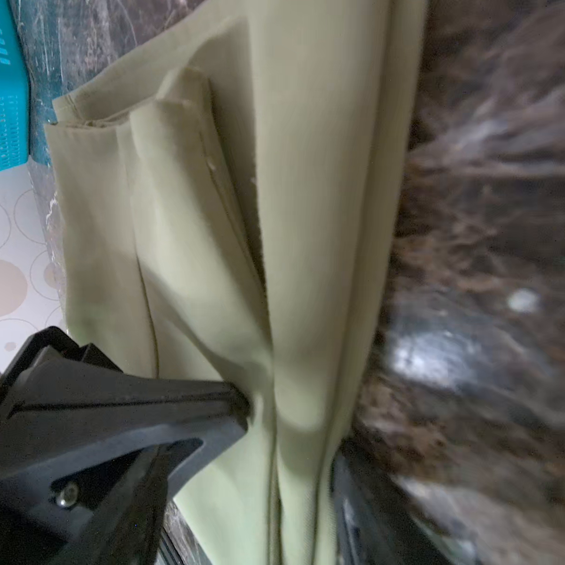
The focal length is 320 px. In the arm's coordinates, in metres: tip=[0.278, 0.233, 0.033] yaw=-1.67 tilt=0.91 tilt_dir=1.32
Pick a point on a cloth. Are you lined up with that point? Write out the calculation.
Cloth: at (228, 228)
Going straight down, the gripper lands at: (273, 442)
Error right in the image ~ -0.015 m
Error up in the image ~ 0.062 m
Image right, in the arm's axes = (cos(yaw), sin(yaw)) = (cos(-1.67), sin(-1.67)) = (-0.099, -0.995)
Image up, in the arm's axes = (-sin(yaw), cos(yaw)) = (0.995, -0.099)
Move = error right * image right + error up * image up = -0.015 * (-0.099, -0.995) + 0.062 * (0.995, -0.099) = (0.063, 0.009) m
Goal = tip + move = (0.278, 0.233) + (0.063, 0.009) = (0.341, 0.242) m
Length of the move = sqrt(0.063**2 + 0.009**2) = 0.064 m
Lined up (within 0.02 m)? 0.064 >= 0.02, so no
